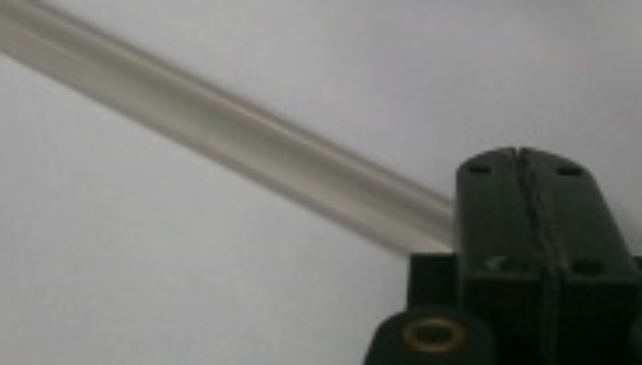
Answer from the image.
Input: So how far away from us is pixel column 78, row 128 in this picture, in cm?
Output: 16.3 centimeters
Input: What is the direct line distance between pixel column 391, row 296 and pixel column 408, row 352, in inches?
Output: 2.6 inches
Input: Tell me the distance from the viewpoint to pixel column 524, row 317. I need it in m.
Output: 0.074 meters
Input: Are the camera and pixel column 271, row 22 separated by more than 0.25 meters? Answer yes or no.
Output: no
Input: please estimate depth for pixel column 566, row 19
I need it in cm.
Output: 14.8 centimeters
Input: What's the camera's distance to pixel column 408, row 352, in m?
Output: 0.068 meters
